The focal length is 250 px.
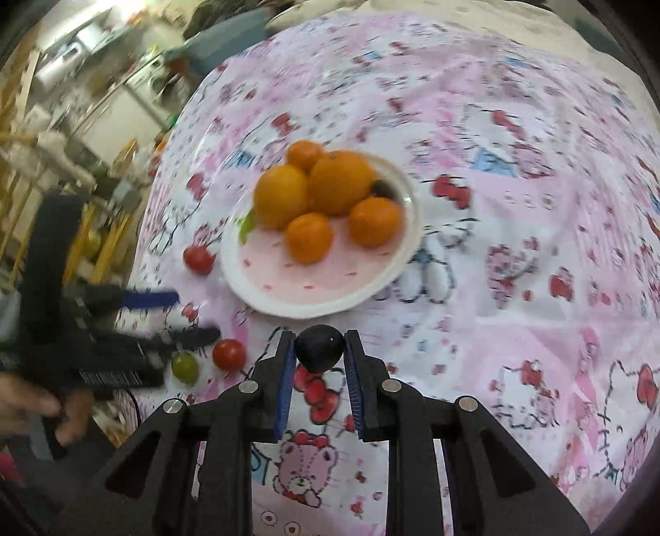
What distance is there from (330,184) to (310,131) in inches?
5.51

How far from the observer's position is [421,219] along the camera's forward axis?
7.57 inches

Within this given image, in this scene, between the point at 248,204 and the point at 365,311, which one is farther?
the point at 248,204

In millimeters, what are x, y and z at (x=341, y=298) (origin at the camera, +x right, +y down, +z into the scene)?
(17, 18, 193)

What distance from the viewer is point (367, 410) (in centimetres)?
6.8

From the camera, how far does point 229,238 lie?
0.835 ft

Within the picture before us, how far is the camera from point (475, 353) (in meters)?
0.157

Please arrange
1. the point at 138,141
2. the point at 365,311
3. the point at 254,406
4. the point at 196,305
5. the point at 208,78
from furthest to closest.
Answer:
the point at 138,141
the point at 208,78
the point at 196,305
the point at 365,311
the point at 254,406

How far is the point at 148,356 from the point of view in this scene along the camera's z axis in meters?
0.112

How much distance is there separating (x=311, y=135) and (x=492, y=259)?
26.3cm

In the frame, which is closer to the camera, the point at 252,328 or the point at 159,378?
the point at 159,378

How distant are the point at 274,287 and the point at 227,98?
43.7 centimetres

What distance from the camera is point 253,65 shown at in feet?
1.293

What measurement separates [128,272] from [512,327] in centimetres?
166.4

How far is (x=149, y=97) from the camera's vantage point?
5.301 ft

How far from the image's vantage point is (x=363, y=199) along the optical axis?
228 mm

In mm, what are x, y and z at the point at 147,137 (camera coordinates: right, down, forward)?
(-1729, -1374, 1837)
